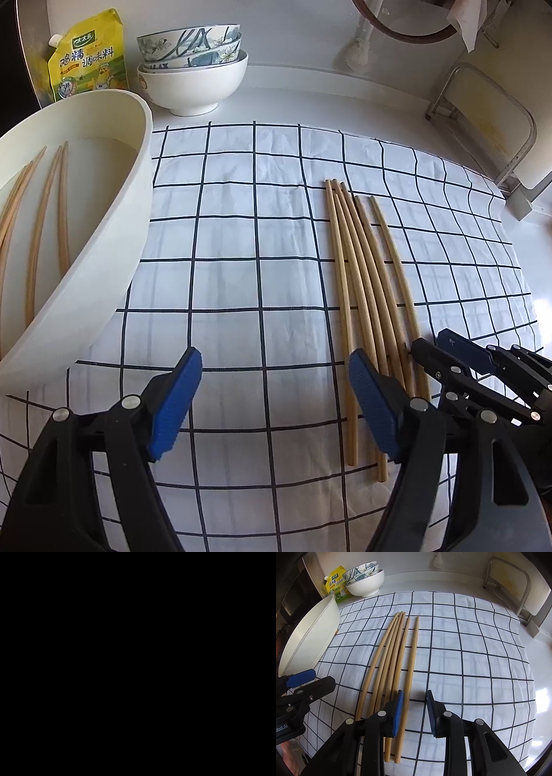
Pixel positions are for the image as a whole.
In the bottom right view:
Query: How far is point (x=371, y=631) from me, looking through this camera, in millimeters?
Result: around 186 millimeters
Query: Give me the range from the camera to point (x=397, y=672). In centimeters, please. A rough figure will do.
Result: around 14 centimeters
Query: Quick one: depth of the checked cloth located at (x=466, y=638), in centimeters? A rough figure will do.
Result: around 16 centimeters
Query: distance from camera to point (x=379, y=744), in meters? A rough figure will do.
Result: around 0.05 meters
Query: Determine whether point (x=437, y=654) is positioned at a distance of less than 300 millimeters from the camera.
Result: yes
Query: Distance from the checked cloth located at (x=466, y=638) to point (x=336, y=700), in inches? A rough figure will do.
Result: around 9 inches
